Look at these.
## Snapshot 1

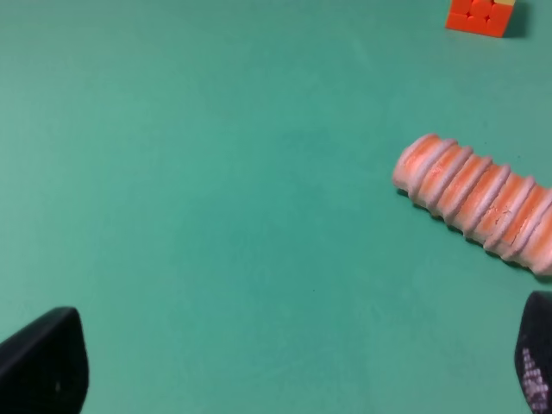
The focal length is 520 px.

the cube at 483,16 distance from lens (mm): 501
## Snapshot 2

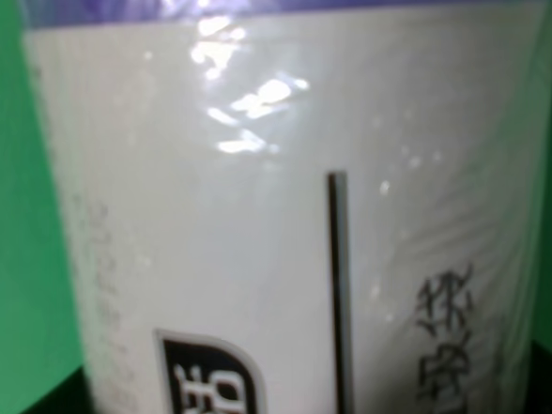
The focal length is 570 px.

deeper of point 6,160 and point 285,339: point 6,160
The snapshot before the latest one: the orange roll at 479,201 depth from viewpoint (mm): 369
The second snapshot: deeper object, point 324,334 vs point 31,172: point 31,172
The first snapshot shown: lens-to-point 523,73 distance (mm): 487
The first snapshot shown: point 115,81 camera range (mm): 486
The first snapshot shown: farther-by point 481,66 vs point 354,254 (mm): 106
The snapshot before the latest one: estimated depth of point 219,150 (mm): 442
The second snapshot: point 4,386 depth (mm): 168
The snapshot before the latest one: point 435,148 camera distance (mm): 390
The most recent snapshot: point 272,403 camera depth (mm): 73
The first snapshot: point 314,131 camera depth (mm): 453
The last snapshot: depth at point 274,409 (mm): 74
